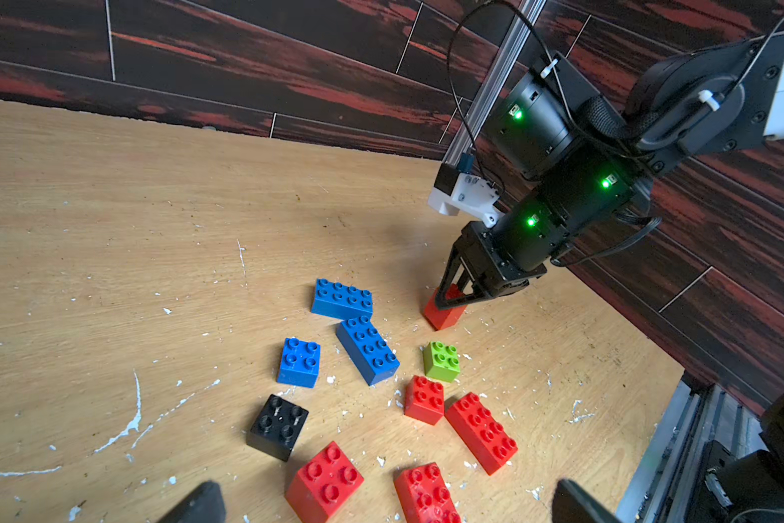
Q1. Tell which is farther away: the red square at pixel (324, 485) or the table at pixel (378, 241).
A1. The table, I'd say.

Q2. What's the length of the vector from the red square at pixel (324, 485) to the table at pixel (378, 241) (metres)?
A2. roughly 0.347 m

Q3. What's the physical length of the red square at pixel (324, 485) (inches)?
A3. I'd put the red square at pixel (324, 485) at 1.9 in.

